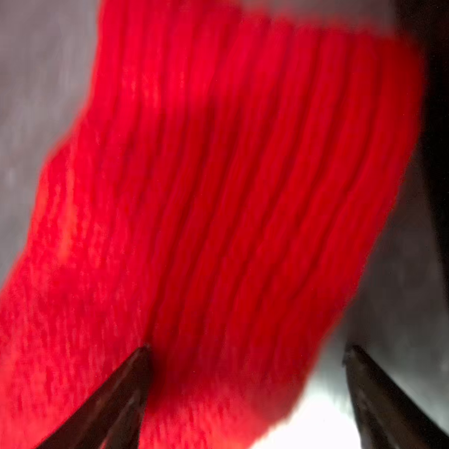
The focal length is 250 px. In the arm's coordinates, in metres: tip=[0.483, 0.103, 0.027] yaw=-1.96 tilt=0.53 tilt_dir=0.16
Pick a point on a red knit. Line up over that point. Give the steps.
Red knit: at (222, 175)
Where the gripper would land: (257, 349)
Gap right in the image ~ -0.010 m
Gap up in the image ~ 0.067 m
Image right, in the arm's axes = (cos(yaw), sin(yaw)) = (cos(-1.96), sin(-1.96)) = (-0.379, -0.925)
Image up, in the arm's axes = (-sin(yaw), cos(yaw)) = (0.925, -0.379)
Move = gap right * image right + gap up * image up = -0.010 * (-0.379, -0.925) + 0.067 * (0.925, -0.379) = (0.066, -0.016) m
New position = tip + move = (0.483, 0.103) + (0.066, -0.016) = (0.549, 0.087) m
Length of the move = sqrt(0.066**2 + (-0.016)**2) = 0.068 m
Already lined up (within 0.02 m)? 0.068 >= 0.02, so no
